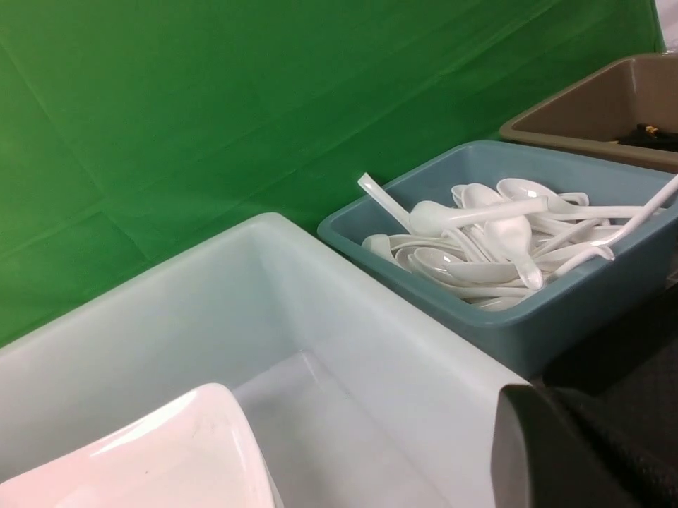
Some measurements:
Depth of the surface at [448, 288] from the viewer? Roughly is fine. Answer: Approx. 57 centimeters
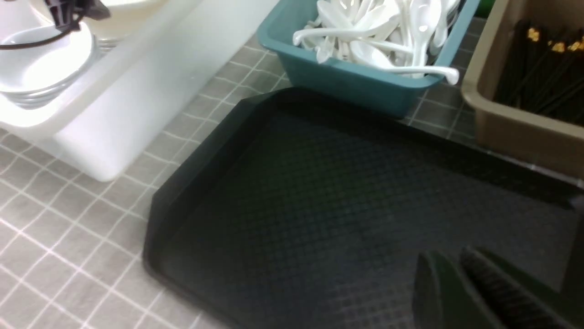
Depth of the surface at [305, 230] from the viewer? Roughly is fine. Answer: Approx. 45 centimeters
